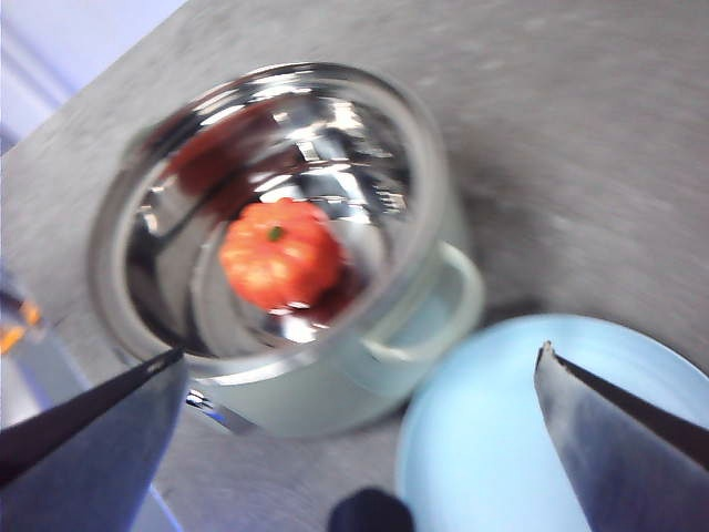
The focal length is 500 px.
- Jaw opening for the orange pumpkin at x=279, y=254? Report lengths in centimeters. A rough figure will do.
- Just about 8 centimeters.
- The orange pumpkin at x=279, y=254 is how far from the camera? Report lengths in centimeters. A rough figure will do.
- I'd estimate 32 centimeters.
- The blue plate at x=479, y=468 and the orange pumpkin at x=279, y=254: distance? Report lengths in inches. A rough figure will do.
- That's roughly 7 inches.
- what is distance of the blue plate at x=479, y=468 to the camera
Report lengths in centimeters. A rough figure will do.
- Roughly 32 centimeters.
